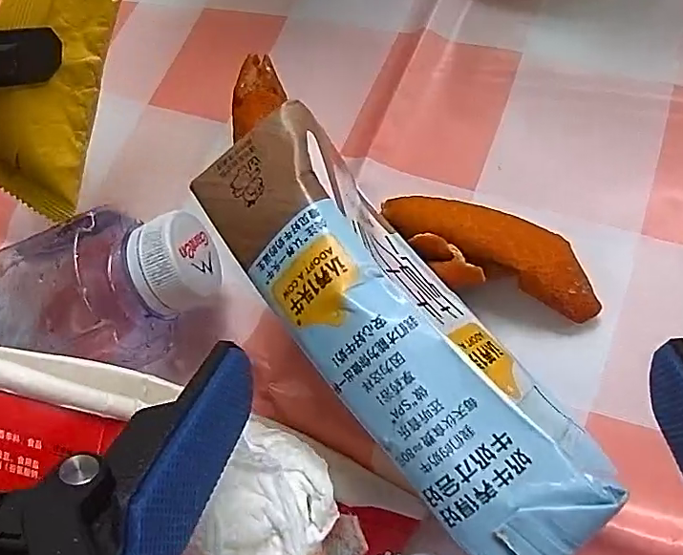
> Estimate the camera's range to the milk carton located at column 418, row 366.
11.1 cm
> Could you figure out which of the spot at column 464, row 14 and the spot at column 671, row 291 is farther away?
The spot at column 464, row 14
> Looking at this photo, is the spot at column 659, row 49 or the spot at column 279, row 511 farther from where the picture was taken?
The spot at column 659, row 49
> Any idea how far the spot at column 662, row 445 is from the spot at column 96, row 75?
21.7 cm
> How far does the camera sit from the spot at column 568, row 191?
17.5 cm
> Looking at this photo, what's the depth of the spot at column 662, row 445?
14.4 cm
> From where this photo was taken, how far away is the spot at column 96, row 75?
18.9 cm
